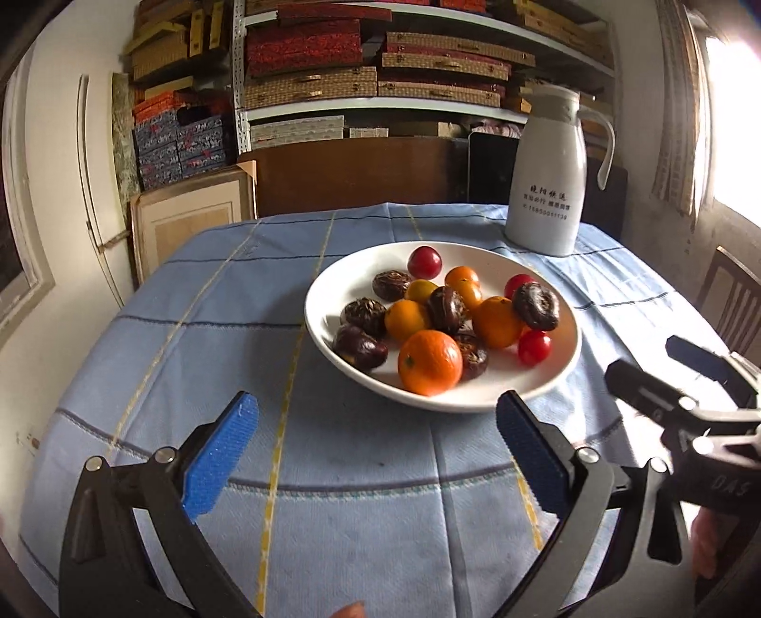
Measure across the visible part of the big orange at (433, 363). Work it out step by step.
Real span: about 4.2 cm
Opposite edges: (397, 363), (463, 363)
Span in pixels = 463 - 397 = 66 px
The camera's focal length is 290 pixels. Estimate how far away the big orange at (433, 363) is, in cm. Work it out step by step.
Distance = focal length * real span / span in pixels = 290 * 4.2 / 66 = 18.5 cm
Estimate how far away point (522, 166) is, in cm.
39.7
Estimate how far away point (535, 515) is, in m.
0.13
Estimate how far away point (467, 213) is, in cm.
57.6
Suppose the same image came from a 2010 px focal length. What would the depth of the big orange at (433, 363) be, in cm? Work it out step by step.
Distance = focal length * real span / span in pixels = 2010 * 4.2 / 66 = 127.9 cm
